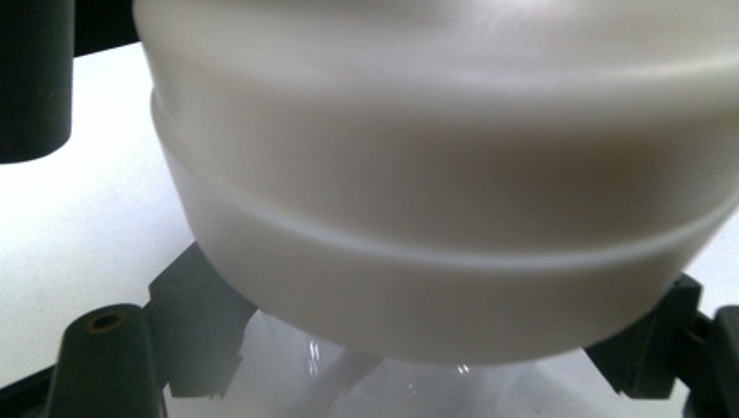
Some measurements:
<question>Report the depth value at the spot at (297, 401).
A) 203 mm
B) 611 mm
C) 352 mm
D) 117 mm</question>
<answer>D) 117 mm</answer>
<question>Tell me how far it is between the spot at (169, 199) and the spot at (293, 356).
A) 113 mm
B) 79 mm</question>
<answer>A) 113 mm</answer>
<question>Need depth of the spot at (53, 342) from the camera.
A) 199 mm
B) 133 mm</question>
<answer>B) 133 mm</answer>
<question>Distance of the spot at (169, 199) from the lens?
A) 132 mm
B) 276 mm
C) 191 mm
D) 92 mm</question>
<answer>C) 191 mm</answer>
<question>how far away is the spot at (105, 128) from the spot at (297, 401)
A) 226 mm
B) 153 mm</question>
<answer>A) 226 mm</answer>
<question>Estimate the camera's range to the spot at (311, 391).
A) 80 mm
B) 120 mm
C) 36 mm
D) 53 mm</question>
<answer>B) 120 mm</answer>
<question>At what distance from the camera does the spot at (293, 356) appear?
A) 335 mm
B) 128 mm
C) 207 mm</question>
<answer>B) 128 mm</answer>
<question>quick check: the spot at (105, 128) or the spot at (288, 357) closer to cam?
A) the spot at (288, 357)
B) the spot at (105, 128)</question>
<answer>A) the spot at (288, 357)</answer>
